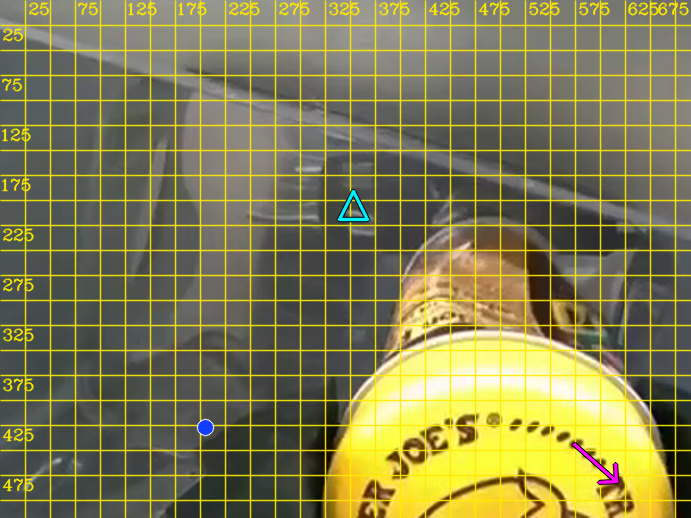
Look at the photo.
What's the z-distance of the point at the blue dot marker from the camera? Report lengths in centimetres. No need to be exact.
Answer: 23 cm
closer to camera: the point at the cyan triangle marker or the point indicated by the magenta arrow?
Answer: The point indicated by the magenta arrow
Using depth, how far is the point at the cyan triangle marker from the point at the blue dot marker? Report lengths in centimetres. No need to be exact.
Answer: 10 cm
